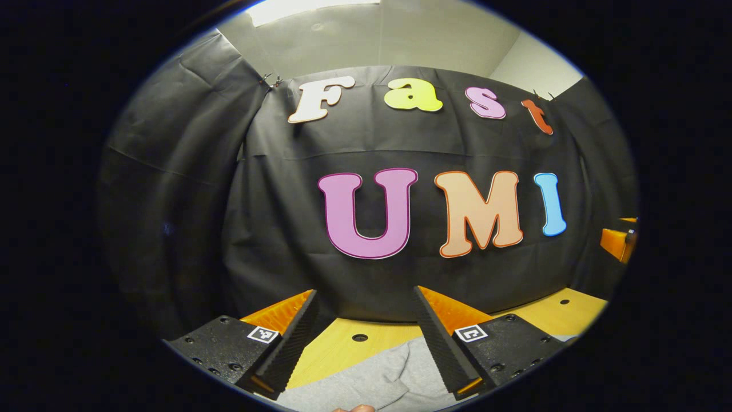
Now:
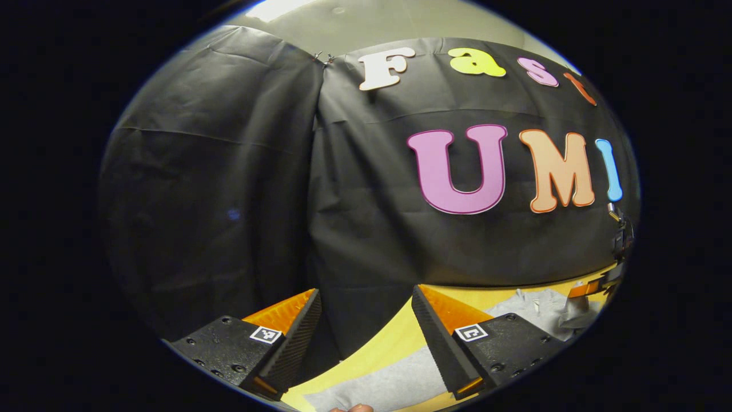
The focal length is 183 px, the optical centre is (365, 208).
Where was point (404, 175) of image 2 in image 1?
[310, 216]
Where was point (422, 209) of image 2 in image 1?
[328, 251]
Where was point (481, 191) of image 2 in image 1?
[384, 238]
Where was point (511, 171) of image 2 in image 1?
[420, 217]
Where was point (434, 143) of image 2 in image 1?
[342, 187]
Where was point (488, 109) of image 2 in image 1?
[406, 150]
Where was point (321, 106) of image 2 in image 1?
[249, 135]
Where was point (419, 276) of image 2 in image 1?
[332, 310]
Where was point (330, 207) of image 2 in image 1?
[243, 241]
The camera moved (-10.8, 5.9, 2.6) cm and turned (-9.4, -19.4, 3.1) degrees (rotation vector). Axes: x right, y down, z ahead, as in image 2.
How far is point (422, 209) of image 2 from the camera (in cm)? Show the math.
Same point in image 1: (328, 251)
Lens distortion: too large to triangulate
Estimated depth ≈ 58.1 cm
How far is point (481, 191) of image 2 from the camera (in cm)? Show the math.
Same point in image 1: (384, 238)
Lens distortion: too large to triangulate
Estimated depth ≈ 46.6 cm
